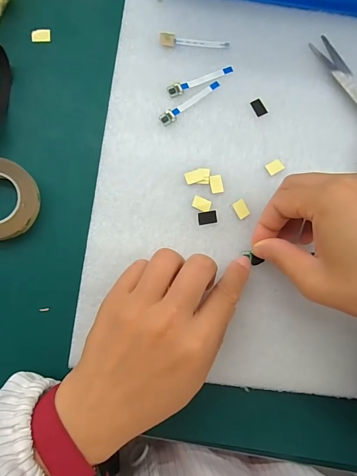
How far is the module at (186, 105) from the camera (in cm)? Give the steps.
Edge pixels: (161, 122), (219, 82)
Physical size ≈ 5.9 cm
Size in pixels = √((219 − 161)² + (122 − 82)²) = 70 px
Focal length ≈ 320 px
Depth = focal length × physical size / size in pixels = 320 × 5.9 / 70 = 27.0 cm
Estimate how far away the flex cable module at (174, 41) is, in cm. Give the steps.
Edge pixels: (159, 37), (228, 47)
Physical size ≈ 6.0 cm
Size in pixels = √((228 − 159)² + (47 − 37)²) = 70 px
Depth = focal length × physical size / size in pixels = 320 × 6.0 / 70 = 27.4 cm
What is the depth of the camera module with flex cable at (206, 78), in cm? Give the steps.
Edge pixels: (167, 92), (233, 69)
Physical size ≈ 5.9 cm
Size in pixels = √((233 − 167)² + (92 − 69)²) = 70 px
Depth = focal length × physical size / size in pixels = 320 × 5.9 / 70 = 27.0 cm
